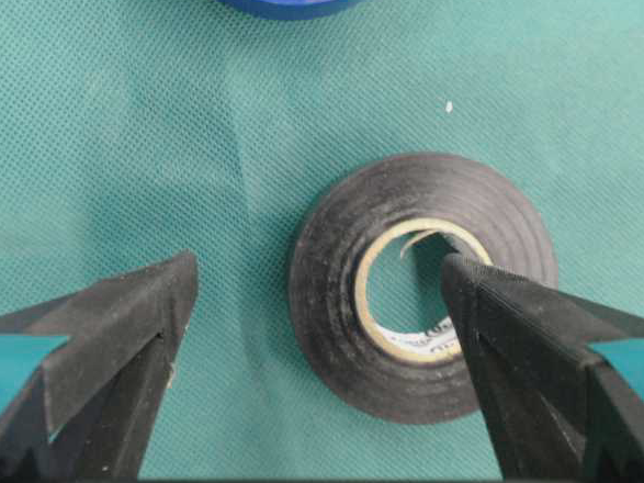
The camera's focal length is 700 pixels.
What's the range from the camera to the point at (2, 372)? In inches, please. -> about 3.6 inches
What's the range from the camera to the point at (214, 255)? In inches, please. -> about 7.5 inches
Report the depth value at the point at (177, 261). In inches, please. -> about 6.0 inches
